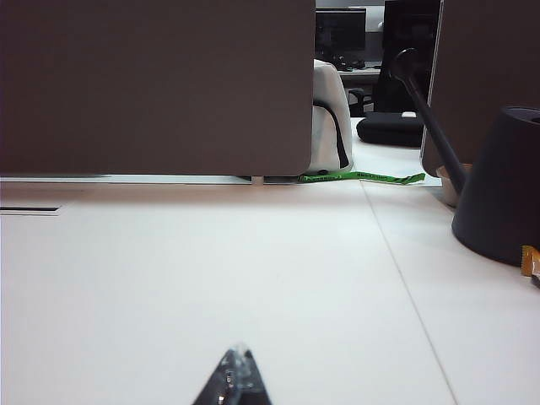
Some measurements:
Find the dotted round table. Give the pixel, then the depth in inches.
Dotted round table not visible
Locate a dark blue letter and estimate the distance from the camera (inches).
Dark blue letter not found
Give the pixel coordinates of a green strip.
[364, 176]
